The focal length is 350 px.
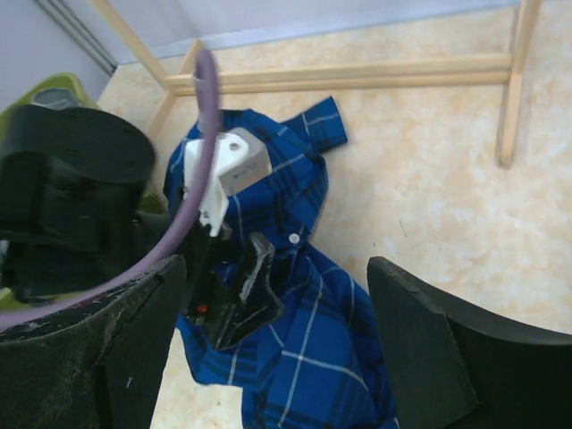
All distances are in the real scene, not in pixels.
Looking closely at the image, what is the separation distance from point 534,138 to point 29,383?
50.3cm

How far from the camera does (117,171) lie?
0.177 metres

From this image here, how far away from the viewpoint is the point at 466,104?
1.520 ft

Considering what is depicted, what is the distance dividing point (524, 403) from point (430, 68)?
1.648 ft

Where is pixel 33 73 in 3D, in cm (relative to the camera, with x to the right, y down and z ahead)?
(-55.5, -31.6, 76.1)

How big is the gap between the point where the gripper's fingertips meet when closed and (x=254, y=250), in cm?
10.6

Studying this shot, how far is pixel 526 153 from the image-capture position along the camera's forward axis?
1.330ft

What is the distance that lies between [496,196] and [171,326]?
0.393m

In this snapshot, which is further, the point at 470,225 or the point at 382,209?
the point at 382,209

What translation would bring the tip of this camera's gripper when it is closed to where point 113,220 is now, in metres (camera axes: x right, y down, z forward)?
(-0.091, -0.019, 0.044)

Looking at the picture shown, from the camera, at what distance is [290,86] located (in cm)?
58.7

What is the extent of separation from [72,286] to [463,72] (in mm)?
505

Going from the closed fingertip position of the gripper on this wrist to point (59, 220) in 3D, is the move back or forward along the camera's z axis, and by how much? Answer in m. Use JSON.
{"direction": "forward", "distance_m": 0.033}

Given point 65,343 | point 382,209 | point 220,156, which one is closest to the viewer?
point 65,343

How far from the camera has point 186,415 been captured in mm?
414

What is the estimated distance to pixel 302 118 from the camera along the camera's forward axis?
54.2 centimetres

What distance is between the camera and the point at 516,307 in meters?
0.342

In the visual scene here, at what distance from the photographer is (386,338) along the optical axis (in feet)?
0.409

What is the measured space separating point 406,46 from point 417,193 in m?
0.271

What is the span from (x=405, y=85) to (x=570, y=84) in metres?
0.196

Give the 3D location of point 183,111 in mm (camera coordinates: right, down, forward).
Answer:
(-200, -208, 683)

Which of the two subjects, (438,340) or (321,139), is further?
(321,139)

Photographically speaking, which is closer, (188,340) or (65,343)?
(65,343)

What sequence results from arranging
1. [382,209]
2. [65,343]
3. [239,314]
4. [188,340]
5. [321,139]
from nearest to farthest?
[65,343] < [239,314] < [188,340] < [382,209] < [321,139]

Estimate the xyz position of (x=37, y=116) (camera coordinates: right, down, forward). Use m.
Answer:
(-0.122, -0.049, 0.170)

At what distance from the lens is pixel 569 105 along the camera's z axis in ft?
1.355

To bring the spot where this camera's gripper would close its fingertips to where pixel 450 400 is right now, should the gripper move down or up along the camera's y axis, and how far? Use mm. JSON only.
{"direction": "down", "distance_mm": 22}
